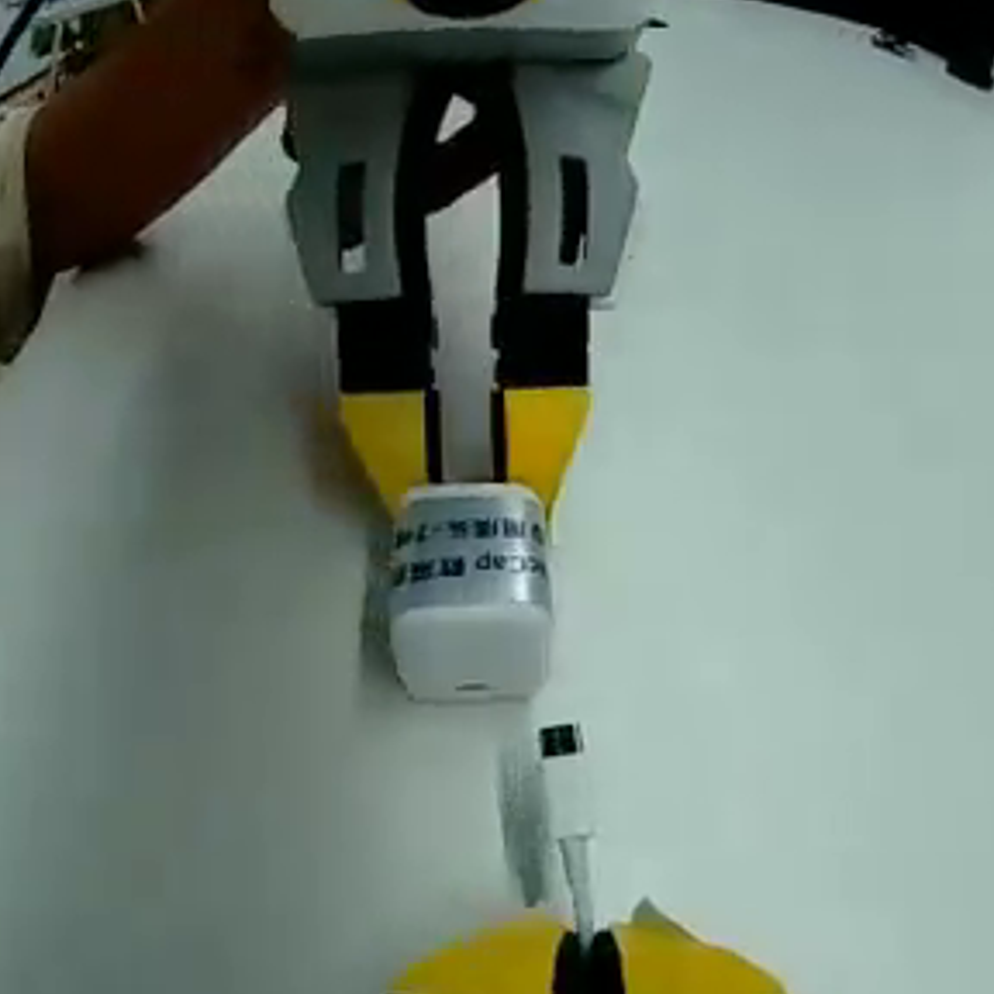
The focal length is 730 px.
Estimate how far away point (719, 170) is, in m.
0.409
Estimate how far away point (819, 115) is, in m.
0.553
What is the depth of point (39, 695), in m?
0.157
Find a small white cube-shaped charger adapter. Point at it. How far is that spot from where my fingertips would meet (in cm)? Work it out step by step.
Where the fingertips would meet: pixel (644, 866), depth: about 12.8 cm
Small white cube-shaped charger adapter: pixel (471, 564), depth: about 14.8 cm
Ahead = object depth - fingertip depth = 14.8 - 12.8 = 2.0 cm
Right of the fingertips: about -3.4 cm
Down from the fingertips: about -5.6 cm
Straight-line distance = sqrt(ahead^2 + right^2 + down^2) = sqrt(2.0^2 + (-3.4)^2 + (-5.6)^2) = 6.8 cm
